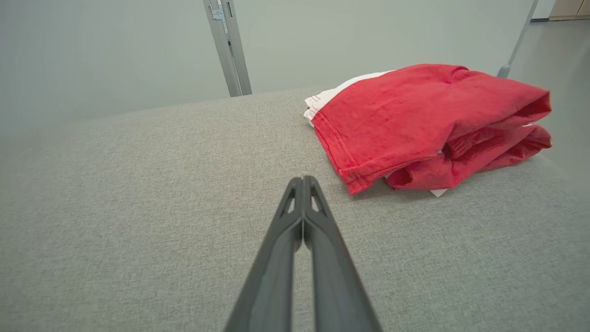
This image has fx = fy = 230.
Point (454, 14) vs point (480, 81): is the first one nearer the camera?
no
What distance separates point (250, 201) from the camera?
~220 mm
I'd like the distance from the camera to the garment seen at (414, 115).
~200 mm
Please estimate how far the garment seen at (414, 115) lies from point (431, 199).
~80 mm
Estimate how far from the lens point (121, 312) is.
~158 mm
what is distance of point (451, 38) to the camera
~724 mm
i need the depth for point (431, 199)
~209 mm
